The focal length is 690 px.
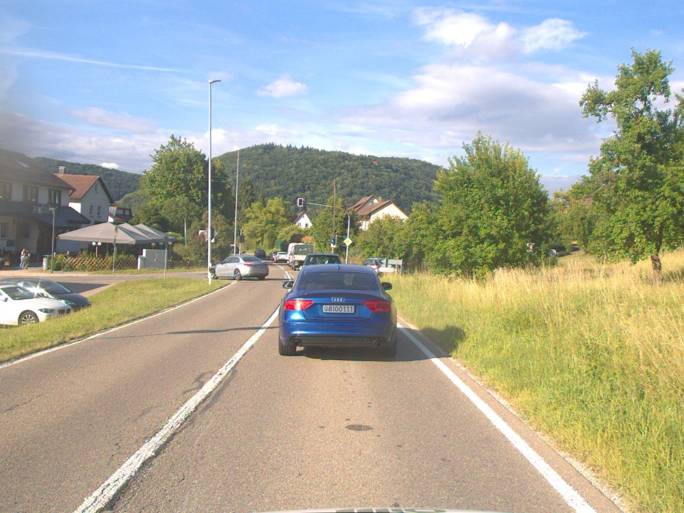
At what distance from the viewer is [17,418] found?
252 inches

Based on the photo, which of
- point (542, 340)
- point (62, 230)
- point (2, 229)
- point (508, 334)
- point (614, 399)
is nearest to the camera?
point (614, 399)

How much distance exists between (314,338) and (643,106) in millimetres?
19937

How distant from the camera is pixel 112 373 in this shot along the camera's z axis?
875 centimetres

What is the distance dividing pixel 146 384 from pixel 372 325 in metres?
3.15

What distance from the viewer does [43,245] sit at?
214 ft

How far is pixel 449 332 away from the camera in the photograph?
13.1 m

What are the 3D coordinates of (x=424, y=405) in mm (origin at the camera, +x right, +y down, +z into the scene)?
(846, 1468, 7103)

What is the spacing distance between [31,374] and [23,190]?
5932 cm

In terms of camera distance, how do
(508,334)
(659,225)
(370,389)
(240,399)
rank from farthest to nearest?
(659,225) > (508,334) > (370,389) > (240,399)

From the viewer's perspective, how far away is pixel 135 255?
66.3m

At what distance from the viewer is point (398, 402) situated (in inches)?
286

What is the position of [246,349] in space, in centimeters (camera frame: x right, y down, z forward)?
(-155, 144, 1124)

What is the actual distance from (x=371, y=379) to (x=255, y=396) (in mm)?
1653

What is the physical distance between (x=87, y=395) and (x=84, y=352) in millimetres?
3529

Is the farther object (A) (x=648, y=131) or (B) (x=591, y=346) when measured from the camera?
(A) (x=648, y=131)

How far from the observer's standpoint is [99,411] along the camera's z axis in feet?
22.0

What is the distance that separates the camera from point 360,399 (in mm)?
7393

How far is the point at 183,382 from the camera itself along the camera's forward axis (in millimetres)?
8324

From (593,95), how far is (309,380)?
2010 cm

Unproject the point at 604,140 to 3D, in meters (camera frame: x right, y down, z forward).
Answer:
(9.25, -3.90, 24.13)

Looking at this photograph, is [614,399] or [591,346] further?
[591,346]

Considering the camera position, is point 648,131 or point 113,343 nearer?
point 113,343
